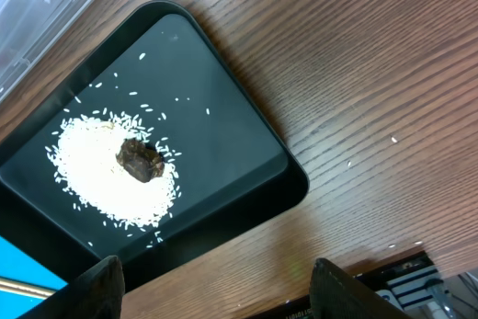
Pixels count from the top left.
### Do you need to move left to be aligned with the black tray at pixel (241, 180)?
No

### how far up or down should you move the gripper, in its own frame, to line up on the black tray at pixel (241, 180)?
Down: 62 mm

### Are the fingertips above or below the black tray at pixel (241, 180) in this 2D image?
Below

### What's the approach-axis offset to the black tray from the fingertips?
Approximately 184 mm

